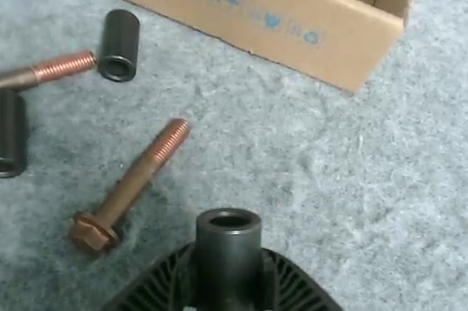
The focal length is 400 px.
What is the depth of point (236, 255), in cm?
11.4
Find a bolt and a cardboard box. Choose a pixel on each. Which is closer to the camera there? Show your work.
Bolt: pixel (94, 236), depth ≈ 15.0 cm
Cardboard box: pixel (333, 34), depth ≈ 20.0 cm
Compare the depths: 15.0 < 20.0
Answer: bolt
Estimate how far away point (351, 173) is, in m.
0.20
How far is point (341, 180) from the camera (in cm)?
20.1
